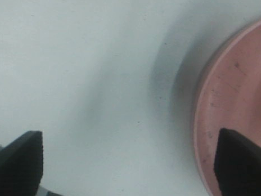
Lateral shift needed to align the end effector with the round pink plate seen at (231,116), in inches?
3.8 inches right
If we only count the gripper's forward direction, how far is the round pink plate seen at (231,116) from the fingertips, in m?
Around 0.127 metres
